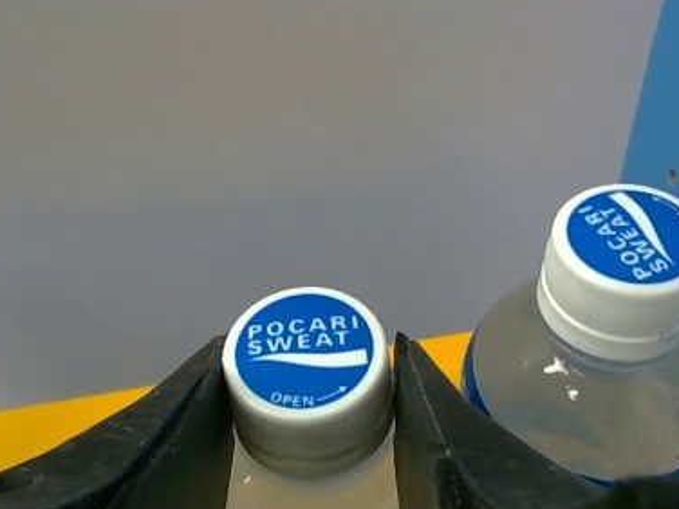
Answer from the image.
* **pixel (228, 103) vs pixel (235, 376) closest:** Pixel (235, 376).
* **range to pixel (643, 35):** 0.346 metres.
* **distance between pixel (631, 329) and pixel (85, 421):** 0.294 metres.
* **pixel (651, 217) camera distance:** 0.137 metres.
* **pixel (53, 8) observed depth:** 0.318 metres.
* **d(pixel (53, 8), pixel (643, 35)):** 0.278 metres.
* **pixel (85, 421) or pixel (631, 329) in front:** Pixel (631, 329).
